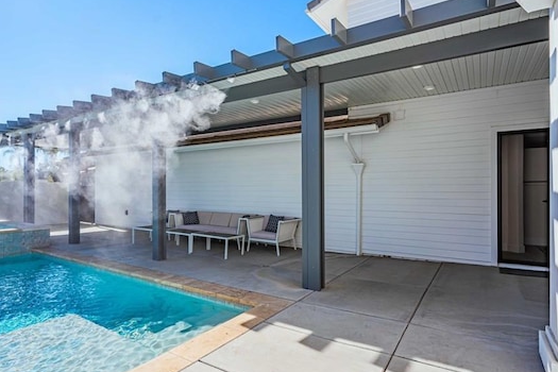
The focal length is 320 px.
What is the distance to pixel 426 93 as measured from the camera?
18.9 feet

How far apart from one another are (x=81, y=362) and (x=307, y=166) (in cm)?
311

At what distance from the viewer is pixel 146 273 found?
16.4ft

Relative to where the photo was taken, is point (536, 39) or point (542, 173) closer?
point (536, 39)

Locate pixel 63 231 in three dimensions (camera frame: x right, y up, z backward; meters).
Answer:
(-6.79, -1.42, -9.92)

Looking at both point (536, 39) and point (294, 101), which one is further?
point (294, 101)

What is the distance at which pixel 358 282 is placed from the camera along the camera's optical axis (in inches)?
182

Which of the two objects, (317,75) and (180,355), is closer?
(180,355)

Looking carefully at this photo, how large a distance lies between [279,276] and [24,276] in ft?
14.4

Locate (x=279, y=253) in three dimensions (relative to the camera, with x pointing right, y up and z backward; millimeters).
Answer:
(-8, -1387, -6617)

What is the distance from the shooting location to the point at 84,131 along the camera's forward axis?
26.3ft

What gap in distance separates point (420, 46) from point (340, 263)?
3713mm

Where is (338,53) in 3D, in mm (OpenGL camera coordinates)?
(722, 1617, -3964)

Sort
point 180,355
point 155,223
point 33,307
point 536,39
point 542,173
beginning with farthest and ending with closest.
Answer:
point 542,173, point 155,223, point 33,307, point 536,39, point 180,355

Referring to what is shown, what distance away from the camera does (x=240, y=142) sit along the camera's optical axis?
7.48 m

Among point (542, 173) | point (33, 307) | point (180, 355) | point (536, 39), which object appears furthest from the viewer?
point (542, 173)

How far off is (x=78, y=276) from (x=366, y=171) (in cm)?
562

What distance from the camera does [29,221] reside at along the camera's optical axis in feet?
30.5

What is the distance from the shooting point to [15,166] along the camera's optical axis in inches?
458

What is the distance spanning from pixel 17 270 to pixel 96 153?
17.6ft

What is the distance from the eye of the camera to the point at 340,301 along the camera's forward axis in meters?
3.80

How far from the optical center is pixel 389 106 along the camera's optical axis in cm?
634

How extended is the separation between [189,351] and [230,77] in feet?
11.0
